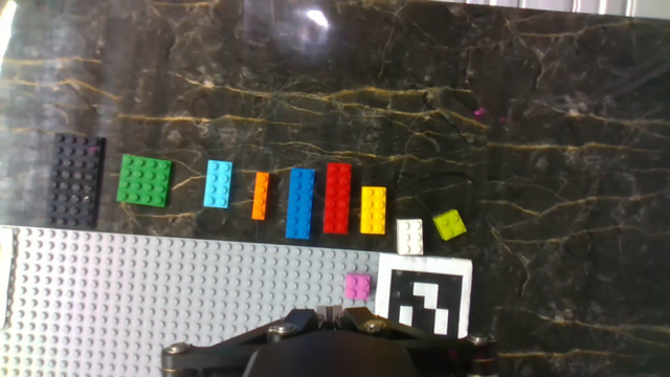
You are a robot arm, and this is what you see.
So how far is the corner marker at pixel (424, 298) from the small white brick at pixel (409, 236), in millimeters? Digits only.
46
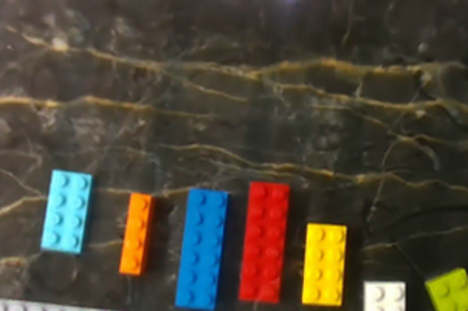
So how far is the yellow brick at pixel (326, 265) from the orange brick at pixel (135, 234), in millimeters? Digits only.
79
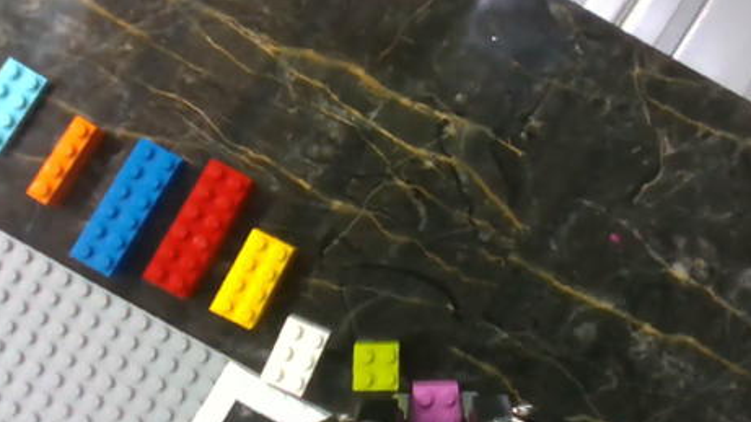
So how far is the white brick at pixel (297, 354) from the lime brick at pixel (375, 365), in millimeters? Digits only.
28
